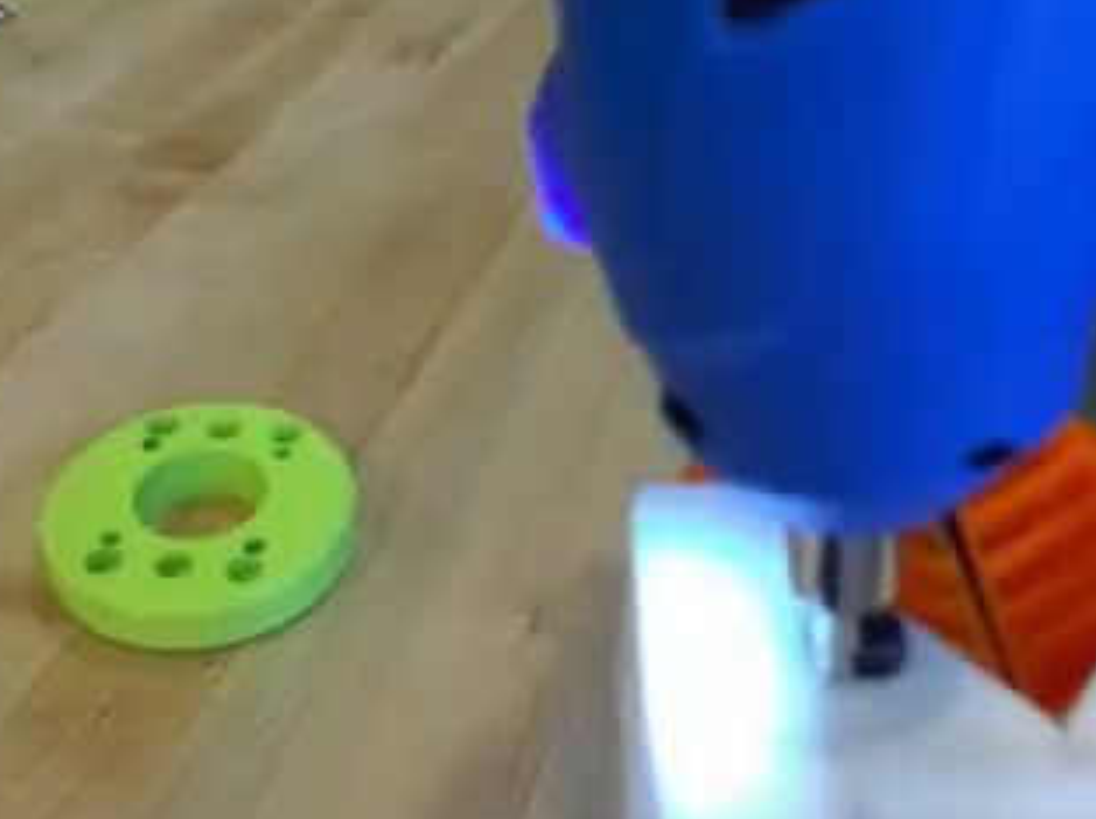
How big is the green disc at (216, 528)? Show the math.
Real span: about 8.6 cm
Endpoints: (43, 528), (351, 528)
Apparent span = 351 - 43 = 308 px
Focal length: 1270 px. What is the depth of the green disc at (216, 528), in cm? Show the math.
Distance from the camera = focal length * real span / apparent span = 1270 * 8.6 / 308 = 35.5 cm
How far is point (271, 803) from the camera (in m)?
0.317
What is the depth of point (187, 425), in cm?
39.7
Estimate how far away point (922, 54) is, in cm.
7.8
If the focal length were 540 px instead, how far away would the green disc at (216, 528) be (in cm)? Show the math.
Distance from the camera = focal length * real span / apparent span = 540 * 8.6 / 308 = 15.1 cm
